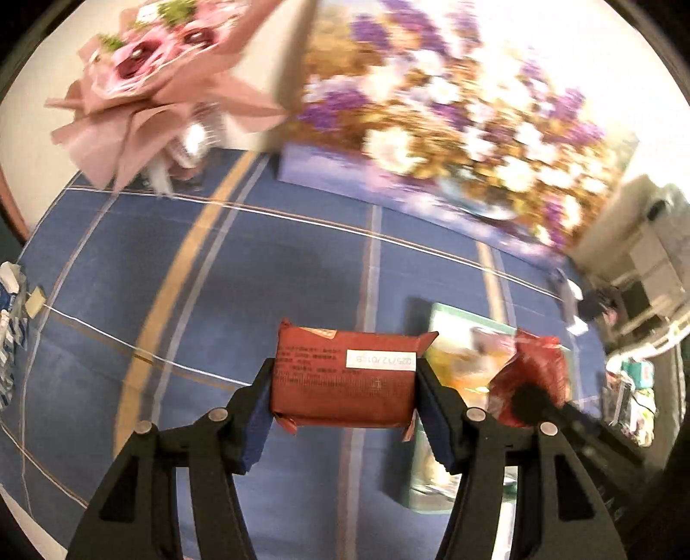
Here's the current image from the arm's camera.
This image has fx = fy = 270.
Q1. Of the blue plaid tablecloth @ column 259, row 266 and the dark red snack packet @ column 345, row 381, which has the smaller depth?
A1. The dark red snack packet.

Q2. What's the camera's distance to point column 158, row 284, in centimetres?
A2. Around 25.7 centimetres.

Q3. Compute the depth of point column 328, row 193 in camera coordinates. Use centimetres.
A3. Around 39.7 centimetres.

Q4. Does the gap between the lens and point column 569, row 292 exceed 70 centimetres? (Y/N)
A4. N.

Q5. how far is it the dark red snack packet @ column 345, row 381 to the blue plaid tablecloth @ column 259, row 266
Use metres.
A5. Around 0.238 metres.

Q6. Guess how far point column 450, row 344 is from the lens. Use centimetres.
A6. Around 30.6 centimetres.

